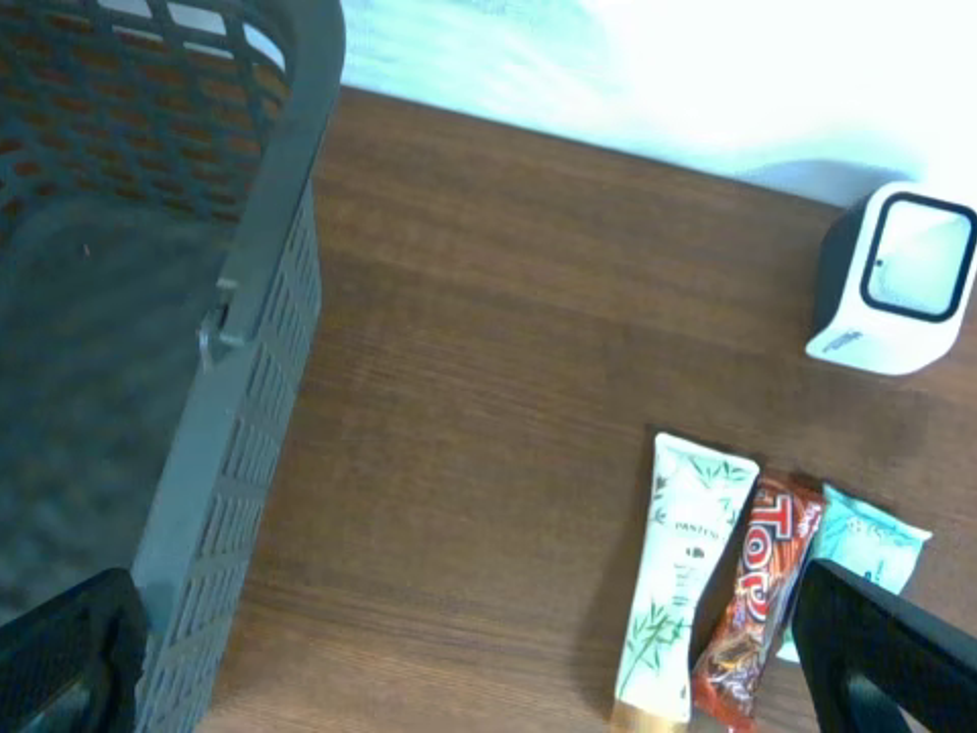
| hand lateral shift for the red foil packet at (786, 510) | 22 centimeters right |
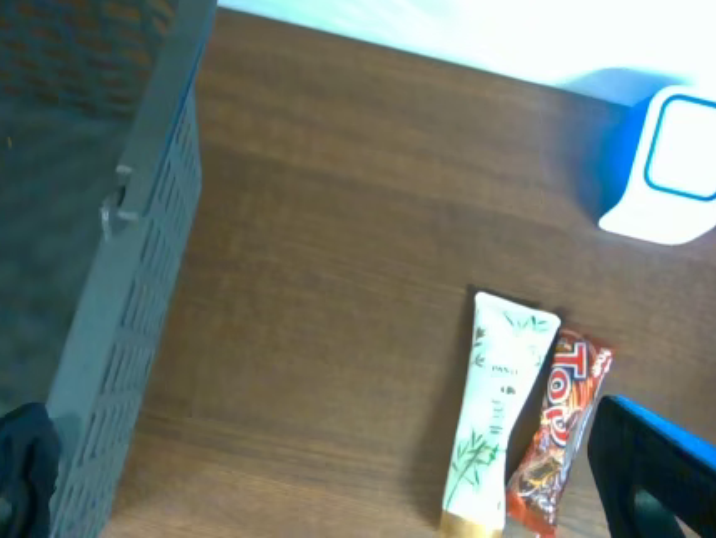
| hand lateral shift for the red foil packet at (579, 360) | 22 centimeters right |
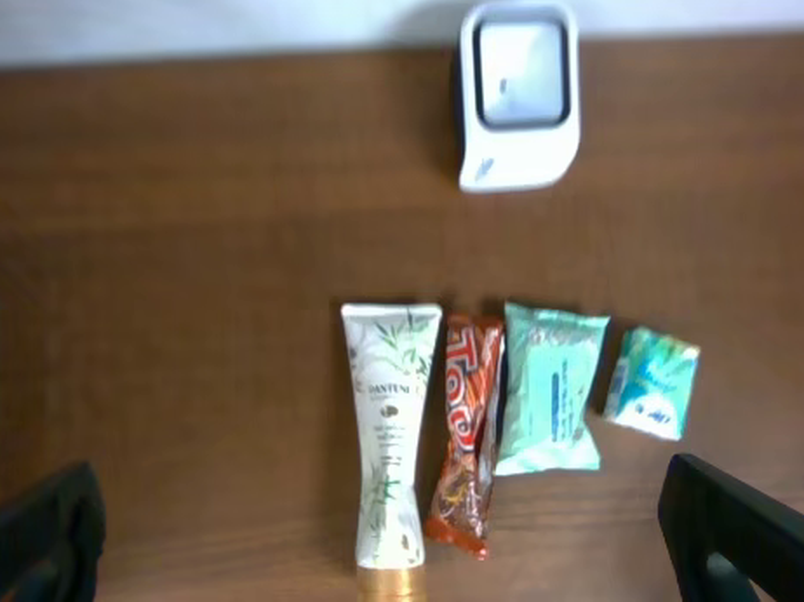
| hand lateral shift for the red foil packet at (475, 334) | 7 centimeters right |
